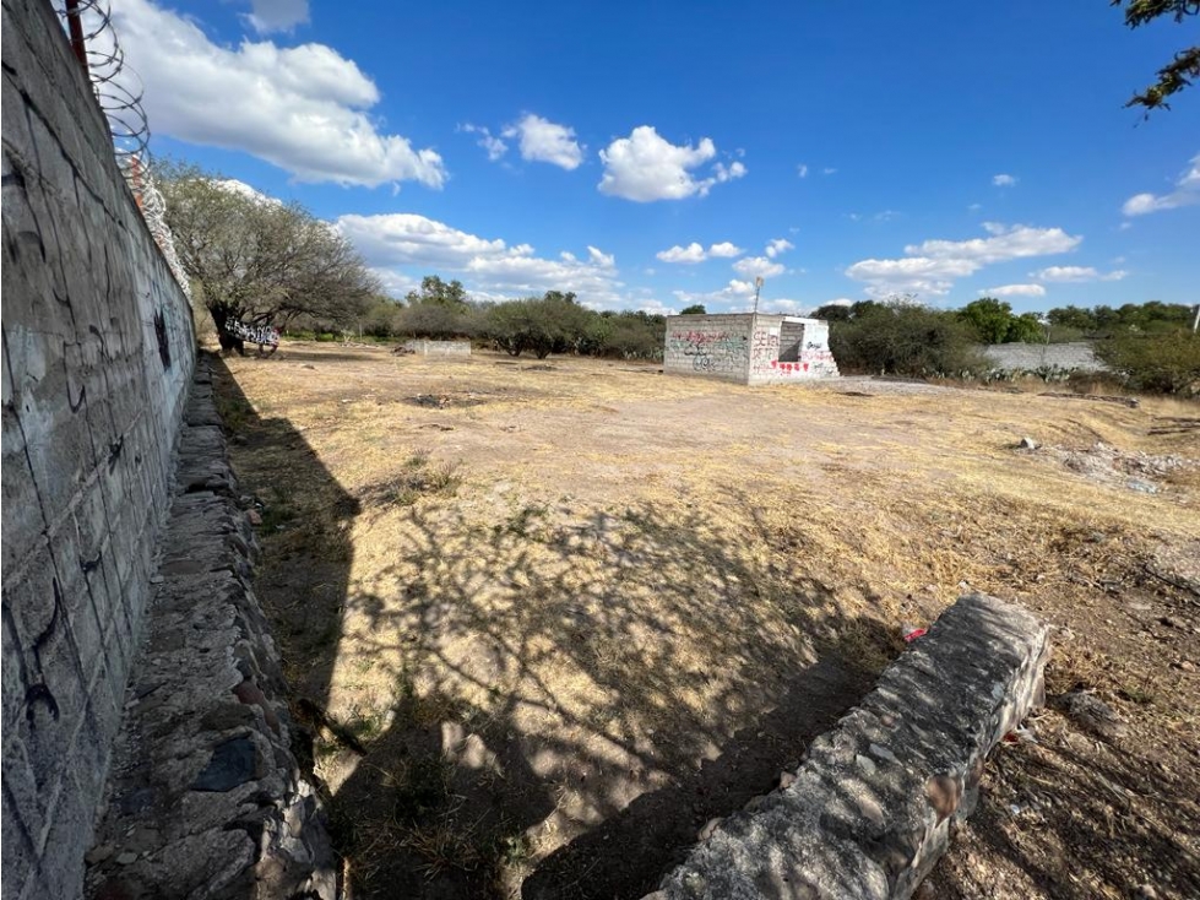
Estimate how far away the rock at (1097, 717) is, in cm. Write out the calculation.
Edge pixels: (1062, 696), (1124, 733)
Actual size ≈ 39.5 cm
Size in pixels = √((1124 − 1062)² + (733 − 696)²) = 72 px
Focal length ≈ 500 px
Depth = focal length × actual size / size in pixels = 500 × 39.5 / 72 = 274.3 cm
